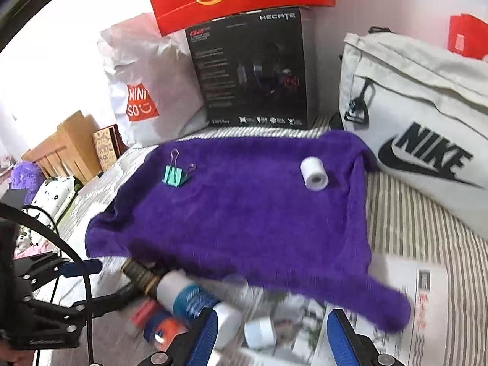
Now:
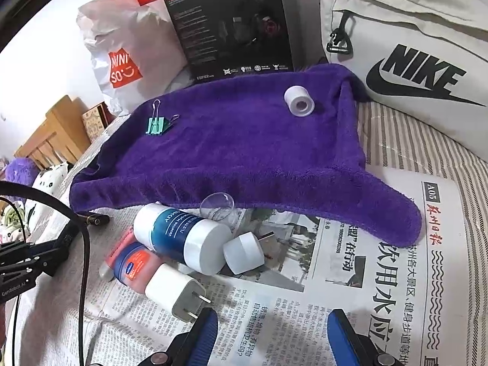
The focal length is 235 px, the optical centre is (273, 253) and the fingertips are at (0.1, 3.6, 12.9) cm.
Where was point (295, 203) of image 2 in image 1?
[307, 292]
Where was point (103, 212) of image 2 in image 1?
[121, 262]
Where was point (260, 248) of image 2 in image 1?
[278, 333]
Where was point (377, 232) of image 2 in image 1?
[373, 319]
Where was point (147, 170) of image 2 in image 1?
[166, 228]
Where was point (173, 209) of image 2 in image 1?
[194, 285]
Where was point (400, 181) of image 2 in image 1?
[398, 270]
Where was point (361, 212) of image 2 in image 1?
[362, 305]
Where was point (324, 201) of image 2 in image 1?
[332, 295]
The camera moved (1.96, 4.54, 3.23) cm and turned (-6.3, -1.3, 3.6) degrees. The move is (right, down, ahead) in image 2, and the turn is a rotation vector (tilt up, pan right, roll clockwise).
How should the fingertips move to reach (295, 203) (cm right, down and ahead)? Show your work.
Match in image 1: (307, 292)
Lens distortion: small
With the camera's turn undone = (307, 292) rotated by (6.3, 1.3, -3.6) degrees = (314, 264)
Shift in y = 264 - 203 = 61 px
Pixels from centre = 264 - 253 = 11 px
Depth = (focal length × move down - pixels from centre × move ahead) / shift = (235 × 4.54 - 11 × 3.23) / 61 = (1066.9 - 35.53) / 61 = 1031.37 / 61 = 16.9 cm
Right of the camera = (x - centre x) × depth / focal length = (295 - 273) × 16.9 / 235 = 1.6 cm
Down from the camera = (y - centre y) × depth / focal length = (203 - 253) × 16.9 / 235 = -3.6 cm
From the fingertips = (right, down, depth) - fingertips = (1.6, -3.6, 16.9) - (0.1, 3.6, 12.9) = (1.5, -7.2, 4.0) cm
Between the fingers? no
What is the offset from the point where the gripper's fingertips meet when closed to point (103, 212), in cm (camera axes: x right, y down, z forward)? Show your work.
Match in image 1: (121, 262)
Lens distortion: too large to triangulate
Estimated depth ≈ 23.1 cm
Right of the camera ≈ -20.9 cm
Down from the camera ≈ -5.0 cm
From the fingertips = (right, down, depth) - fingertips = (-20.9, -5.0, 23.1) - (0.1, 3.6, 12.9) = (-21.0, -8.6, 10.2) cm
Between the fingers? no
